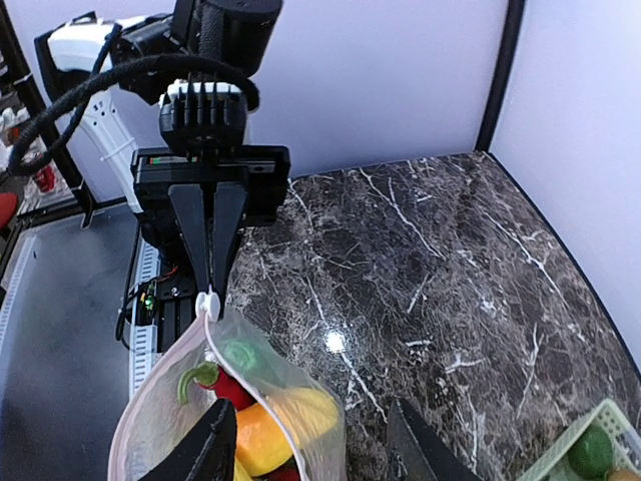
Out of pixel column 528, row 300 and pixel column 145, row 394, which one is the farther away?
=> pixel column 528, row 300
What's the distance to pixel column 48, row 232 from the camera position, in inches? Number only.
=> 26.3
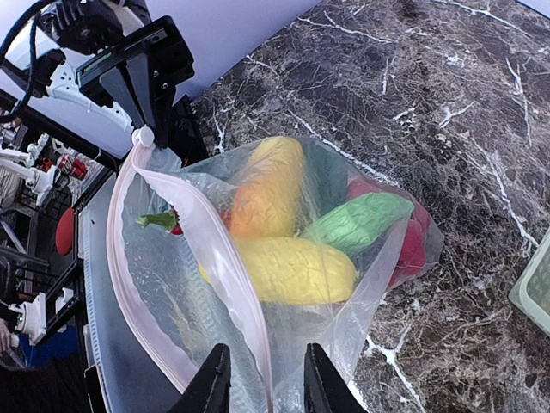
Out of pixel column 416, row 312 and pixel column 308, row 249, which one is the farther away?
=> pixel column 416, row 312
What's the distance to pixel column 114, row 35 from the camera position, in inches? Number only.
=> 6.5
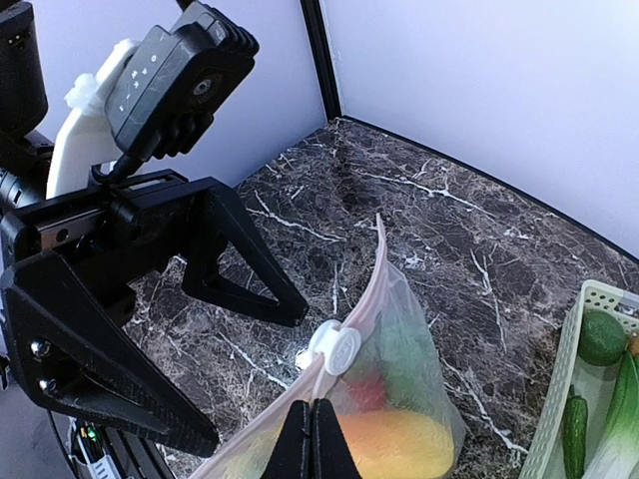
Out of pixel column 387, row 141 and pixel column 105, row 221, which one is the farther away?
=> pixel column 387, row 141
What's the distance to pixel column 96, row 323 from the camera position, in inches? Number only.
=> 3.2
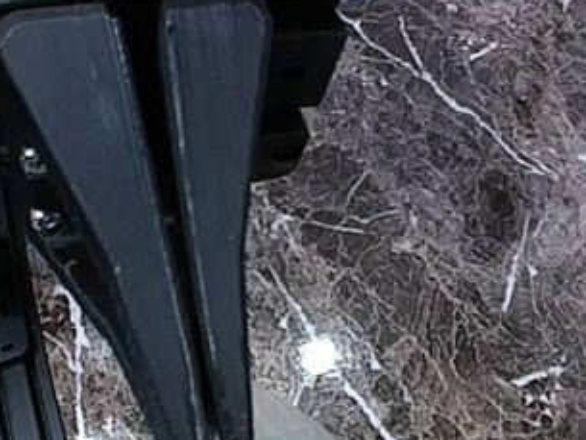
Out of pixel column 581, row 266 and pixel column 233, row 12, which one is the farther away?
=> pixel column 581, row 266
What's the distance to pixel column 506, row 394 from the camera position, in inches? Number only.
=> 16.4
